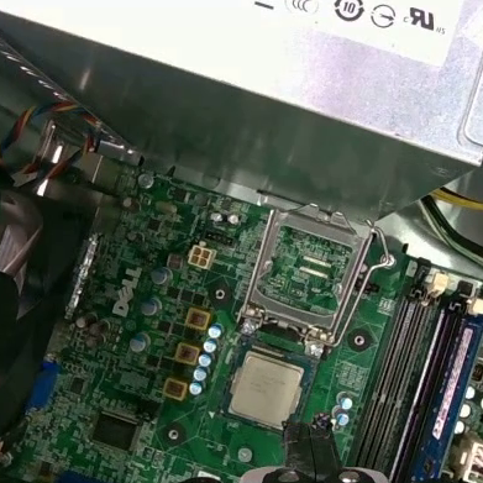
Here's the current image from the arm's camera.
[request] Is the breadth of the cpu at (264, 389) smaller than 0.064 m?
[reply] Yes.
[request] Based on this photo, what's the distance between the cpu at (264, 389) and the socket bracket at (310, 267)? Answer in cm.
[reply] 6.6 cm.
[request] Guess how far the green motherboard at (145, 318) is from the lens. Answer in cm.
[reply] 25.3 cm.
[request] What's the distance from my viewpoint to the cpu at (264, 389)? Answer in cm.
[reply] 24.6 cm.
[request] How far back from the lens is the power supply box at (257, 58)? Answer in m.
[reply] 0.115 m.
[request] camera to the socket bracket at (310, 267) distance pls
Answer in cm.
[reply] 25.5 cm.
